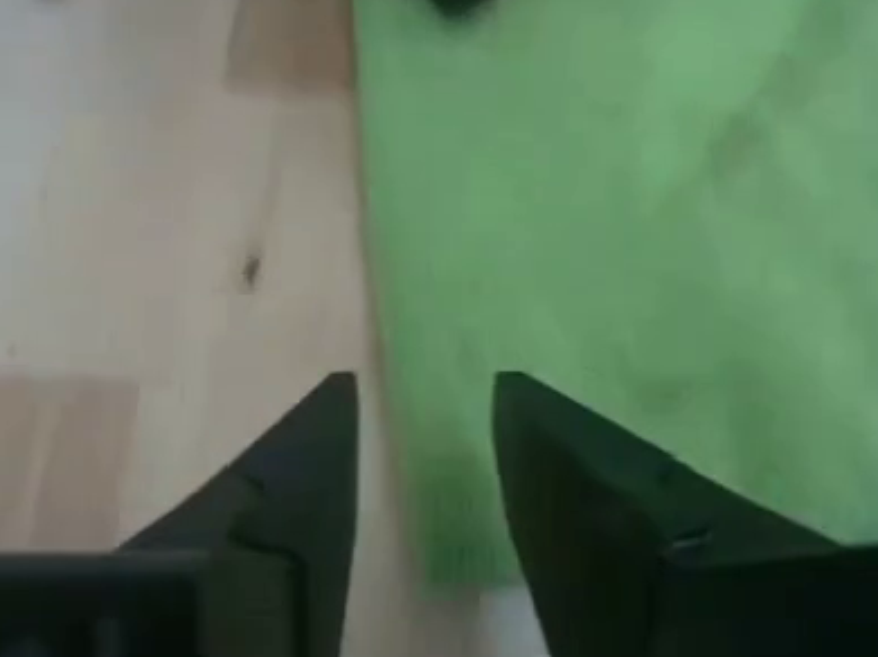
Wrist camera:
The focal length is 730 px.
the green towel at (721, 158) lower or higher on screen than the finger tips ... higher
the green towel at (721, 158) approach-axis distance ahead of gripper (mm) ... 69
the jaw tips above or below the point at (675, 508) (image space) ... above
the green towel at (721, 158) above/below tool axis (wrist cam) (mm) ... up by 21
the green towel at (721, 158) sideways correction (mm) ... right by 73
